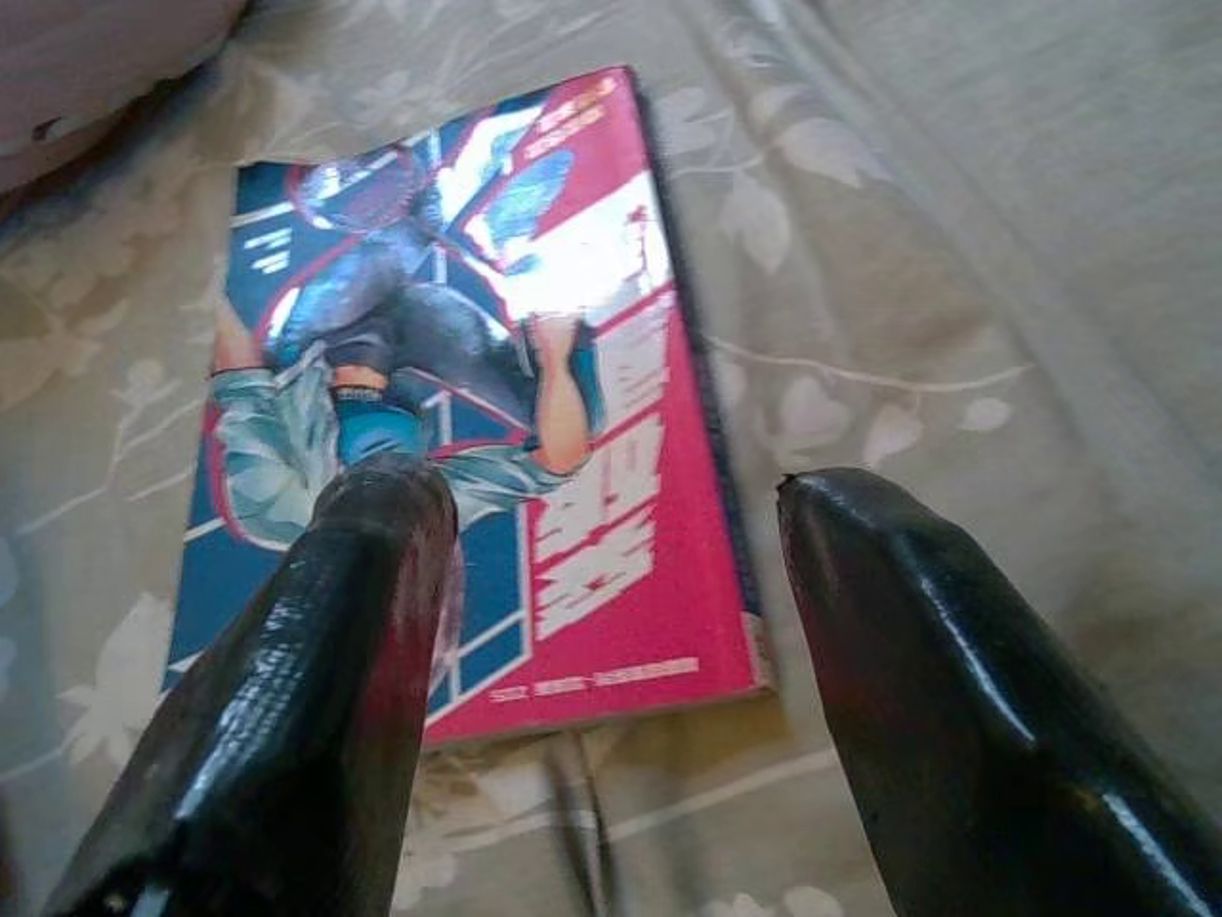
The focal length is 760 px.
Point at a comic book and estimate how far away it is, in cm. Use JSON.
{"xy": [451, 295], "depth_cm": 23.2}
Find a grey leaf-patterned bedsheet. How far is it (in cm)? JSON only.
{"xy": [948, 220], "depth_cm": 19.7}
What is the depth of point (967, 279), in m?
0.187
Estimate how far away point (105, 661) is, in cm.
21.6
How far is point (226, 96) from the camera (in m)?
0.318
